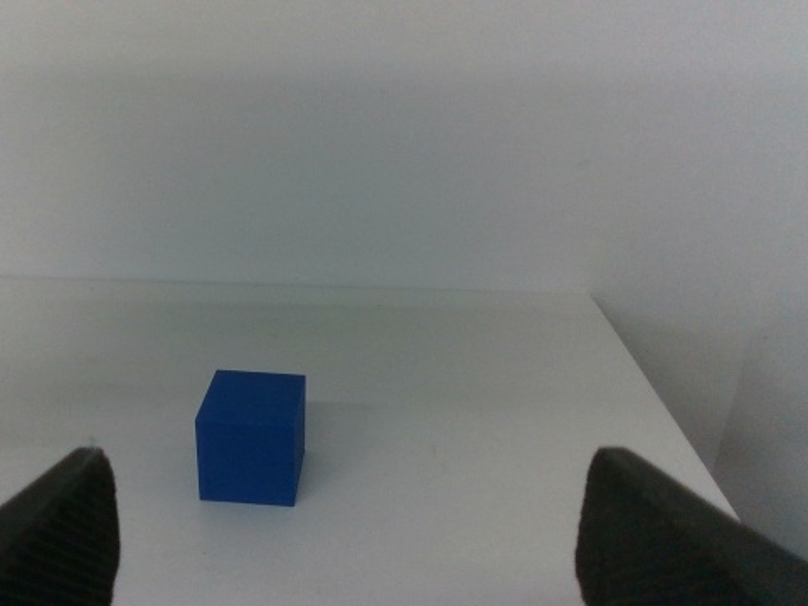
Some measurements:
Q: Along the tool's pointing axis, how far past the tip is the blue cube?
A: 4 centimeters B: 13 centimeters C: 8 centimeters D: 23 centimeters
A: D
Q: Find the left/right offset of the blue cube relative to the tips of the gripper.
A: 3 centimeters right B: 3 centimeters left
A: B
